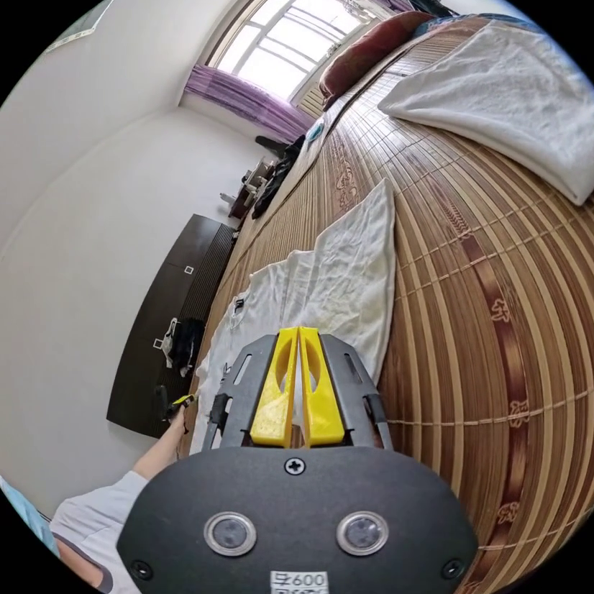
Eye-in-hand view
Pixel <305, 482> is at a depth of 3.6 centimeters.
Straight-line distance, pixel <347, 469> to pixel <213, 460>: 3.5 centimeters.
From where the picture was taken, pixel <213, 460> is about 4.0 centimeters away.
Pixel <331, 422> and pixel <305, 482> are 2.5 centimeters apart.
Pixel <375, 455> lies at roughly 4.1 centimeters from the camera.
